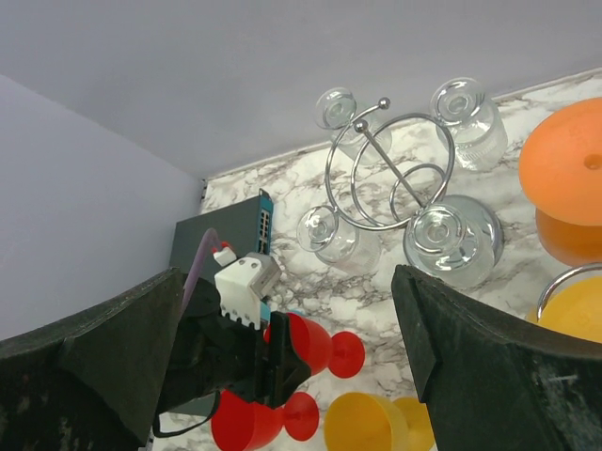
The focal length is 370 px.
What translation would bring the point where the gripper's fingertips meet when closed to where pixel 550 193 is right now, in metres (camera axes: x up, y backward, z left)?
(0.040, -0.062, -0.149)

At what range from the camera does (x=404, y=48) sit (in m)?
0.562

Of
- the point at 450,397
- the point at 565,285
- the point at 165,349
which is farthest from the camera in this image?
the point at 565,285

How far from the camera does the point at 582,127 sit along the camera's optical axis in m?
0.209

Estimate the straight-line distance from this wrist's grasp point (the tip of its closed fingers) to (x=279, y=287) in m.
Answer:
0.604

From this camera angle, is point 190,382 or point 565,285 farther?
point 190,382

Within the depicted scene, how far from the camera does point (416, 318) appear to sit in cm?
12.3

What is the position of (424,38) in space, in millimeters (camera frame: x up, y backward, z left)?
(282, -541, -179)

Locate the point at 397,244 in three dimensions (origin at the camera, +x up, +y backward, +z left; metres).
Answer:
(-0.028, -0.627, -0.159)

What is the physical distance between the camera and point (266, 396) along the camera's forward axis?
1.252 ft

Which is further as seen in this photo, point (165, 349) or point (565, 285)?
point (565, 285)

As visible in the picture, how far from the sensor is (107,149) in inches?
33.55

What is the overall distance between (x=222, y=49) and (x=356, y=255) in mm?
411

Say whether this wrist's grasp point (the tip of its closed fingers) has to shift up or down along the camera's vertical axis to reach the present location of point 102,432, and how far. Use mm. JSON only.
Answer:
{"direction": "down", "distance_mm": 31}

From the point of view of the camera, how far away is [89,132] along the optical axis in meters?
0.823

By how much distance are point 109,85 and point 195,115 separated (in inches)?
6.61

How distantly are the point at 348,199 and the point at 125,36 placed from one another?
475 millimetres

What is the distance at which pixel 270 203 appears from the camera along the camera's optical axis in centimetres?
82.6

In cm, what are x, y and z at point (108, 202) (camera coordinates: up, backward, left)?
(5.9, -83.9, 44.7)

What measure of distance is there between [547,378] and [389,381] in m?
0.550

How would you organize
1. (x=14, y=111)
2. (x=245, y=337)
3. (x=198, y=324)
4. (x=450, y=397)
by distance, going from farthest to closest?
(x=14, y=111)
(x=245, y=337)
(x=198, y=324)
(x=450, y=397)

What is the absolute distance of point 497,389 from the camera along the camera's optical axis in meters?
0.072

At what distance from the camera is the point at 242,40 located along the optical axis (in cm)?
58.5

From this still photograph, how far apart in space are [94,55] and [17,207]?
321mm

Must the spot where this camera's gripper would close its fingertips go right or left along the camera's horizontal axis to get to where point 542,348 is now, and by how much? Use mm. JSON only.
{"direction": "right", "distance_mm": 49}

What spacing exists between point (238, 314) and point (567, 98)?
57.1 centimetres
